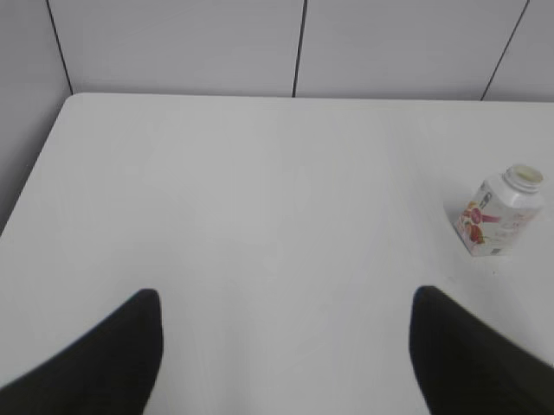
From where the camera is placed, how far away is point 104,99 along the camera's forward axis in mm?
741

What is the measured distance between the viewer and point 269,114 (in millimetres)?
750

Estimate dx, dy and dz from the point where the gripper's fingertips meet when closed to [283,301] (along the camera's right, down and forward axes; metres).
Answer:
(0.004, 0.085, 0.353)

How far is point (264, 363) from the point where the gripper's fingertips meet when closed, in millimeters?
328

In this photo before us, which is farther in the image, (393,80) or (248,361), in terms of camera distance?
(393,80)

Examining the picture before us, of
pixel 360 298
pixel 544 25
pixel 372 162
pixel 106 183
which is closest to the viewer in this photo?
pixel 360 298

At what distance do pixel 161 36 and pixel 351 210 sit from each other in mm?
435

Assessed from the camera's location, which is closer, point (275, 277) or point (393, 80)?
point (275, 277)

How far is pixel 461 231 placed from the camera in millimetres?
564

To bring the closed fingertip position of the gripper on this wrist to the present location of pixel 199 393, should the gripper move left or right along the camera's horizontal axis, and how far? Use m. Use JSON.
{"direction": "left", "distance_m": 0.074}

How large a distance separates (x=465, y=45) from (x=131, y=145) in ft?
1.99

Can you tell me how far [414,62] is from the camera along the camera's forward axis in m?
0.79

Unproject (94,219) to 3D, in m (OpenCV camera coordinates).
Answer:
(-0.229, 0.032, 0.538)

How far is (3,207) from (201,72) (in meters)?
0.39

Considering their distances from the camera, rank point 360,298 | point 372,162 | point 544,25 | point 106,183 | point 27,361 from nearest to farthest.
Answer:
point 27,361 < point 360,298 < point 106,183 < point 372,162 < point 544,25

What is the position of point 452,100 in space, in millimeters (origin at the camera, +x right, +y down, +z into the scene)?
(350, -185, 856)

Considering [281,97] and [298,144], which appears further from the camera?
[281,97]

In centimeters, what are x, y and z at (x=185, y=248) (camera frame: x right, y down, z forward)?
(-11.1, 6.7, 51.6)

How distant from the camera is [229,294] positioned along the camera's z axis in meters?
0.47

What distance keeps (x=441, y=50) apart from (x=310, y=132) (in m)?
0.30

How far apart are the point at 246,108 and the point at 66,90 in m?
0.32

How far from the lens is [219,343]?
1.413ft

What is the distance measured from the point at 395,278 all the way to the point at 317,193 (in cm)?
16.6

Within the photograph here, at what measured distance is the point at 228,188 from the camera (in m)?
0.60

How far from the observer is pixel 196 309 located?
0.46 metres

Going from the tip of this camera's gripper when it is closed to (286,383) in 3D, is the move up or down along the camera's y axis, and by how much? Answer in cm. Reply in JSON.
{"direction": "down", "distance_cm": 14.6}

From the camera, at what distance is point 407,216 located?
59.0 cm
